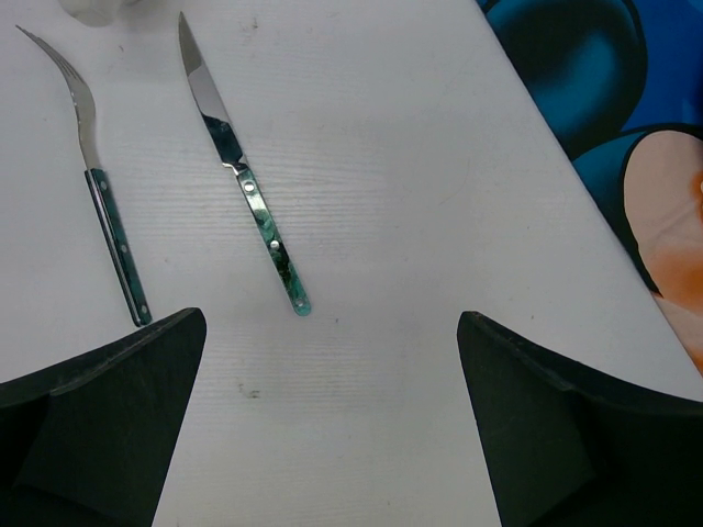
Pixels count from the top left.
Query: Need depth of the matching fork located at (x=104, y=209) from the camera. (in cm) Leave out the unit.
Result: 29.5
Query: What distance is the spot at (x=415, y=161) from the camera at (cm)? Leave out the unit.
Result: 33.1
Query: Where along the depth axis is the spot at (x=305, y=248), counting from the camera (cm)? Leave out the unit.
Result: 32.4
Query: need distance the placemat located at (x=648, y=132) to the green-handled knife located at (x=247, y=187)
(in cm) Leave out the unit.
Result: 33.2
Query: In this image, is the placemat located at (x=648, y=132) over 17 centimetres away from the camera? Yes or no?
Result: Yes
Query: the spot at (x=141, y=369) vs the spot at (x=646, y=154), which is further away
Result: spot at (x=646, y=154)
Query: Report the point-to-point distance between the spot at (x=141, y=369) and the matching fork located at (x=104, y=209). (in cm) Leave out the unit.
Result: 23.3
